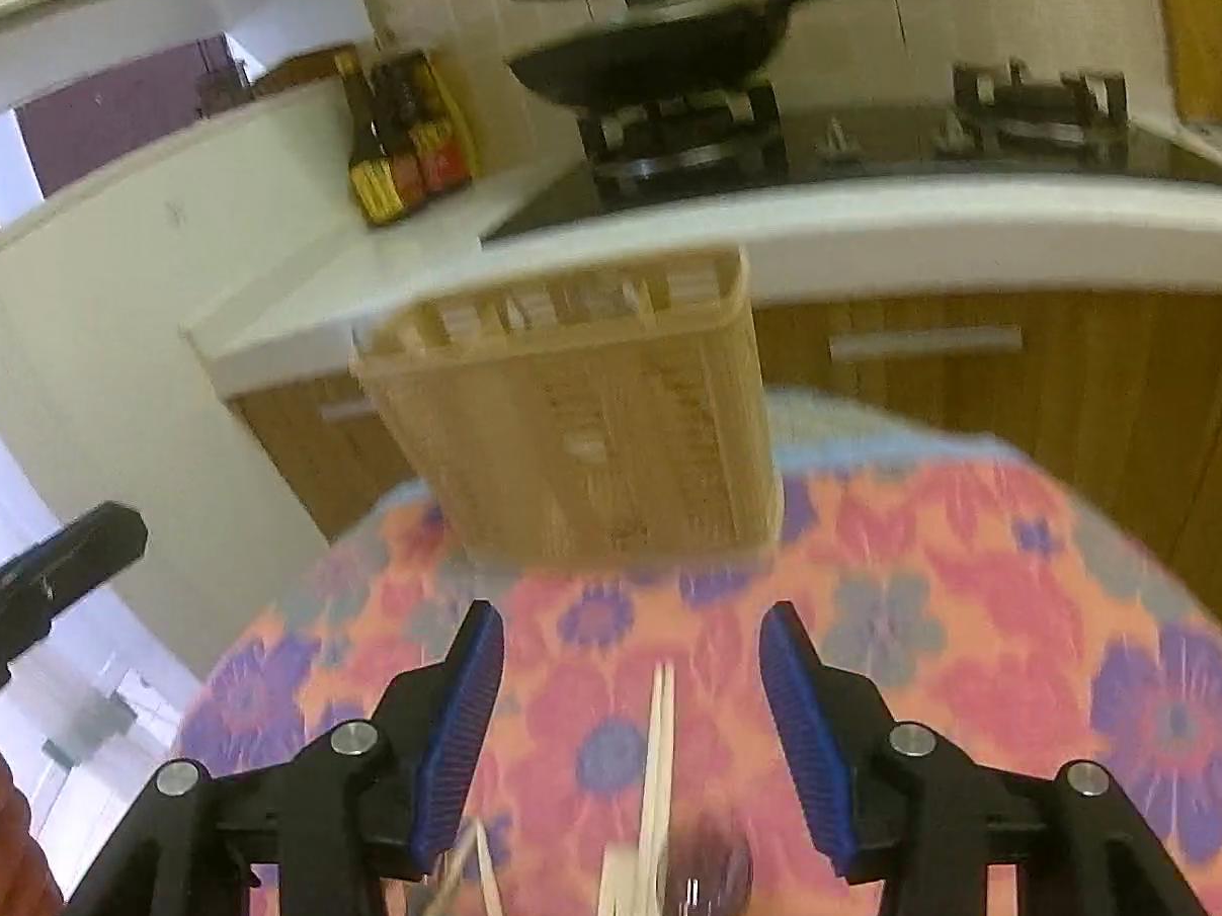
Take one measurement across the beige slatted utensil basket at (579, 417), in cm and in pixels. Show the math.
Actual size ≈ 15.3 cm
Edge pixels: (544, 275), (588, 564)
Size in the image = √((588 - 544)² + (564 - 275)²) = 292 px
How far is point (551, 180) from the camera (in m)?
0.705
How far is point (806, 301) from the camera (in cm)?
39.9
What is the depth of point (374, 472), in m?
0.631
